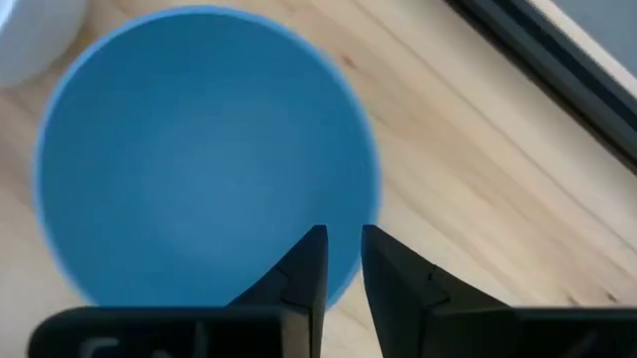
What's the distance between point (539, 250) and point (606, 218) in millimetres? 48
So how far is point (306, 280) from point (400, 278) in millimetres? 20
If I drew a straight line from point (515, 293) to point (490, 136), how long would it be in millimetres? 108
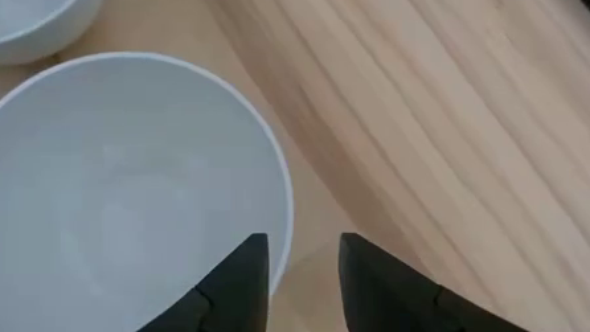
What's the distance between point (226, 303) and point (192, 169) in millimetres? 212
So how far is point (101, 240) from point (64, 44) in millimetres? 129
If I drew a straight line from point (523, 103) to point (45, 163), how long would it be in millimetres? 342
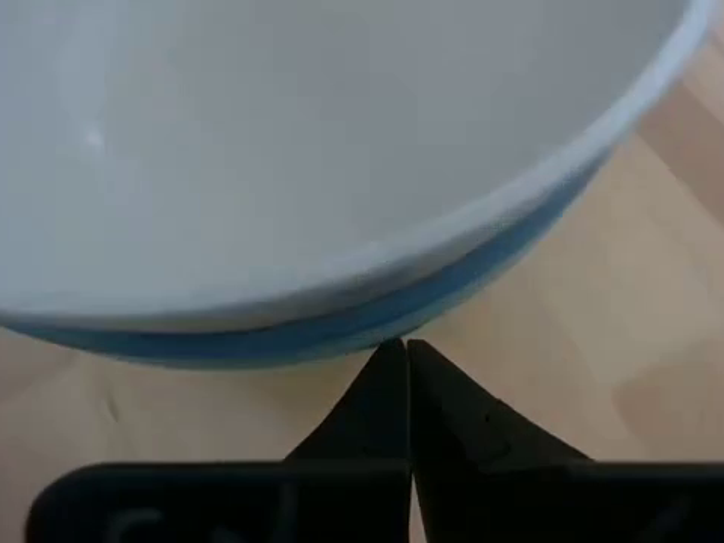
What's the distance between point (649, 166) and point (312, 397) in millimetres? 139
So how far is point (459, 438) from point (563, 373) in millimetres? 93
If I drew a straight line from point (243, 403) to point (266, 420), how long would it be in millimetres? 9
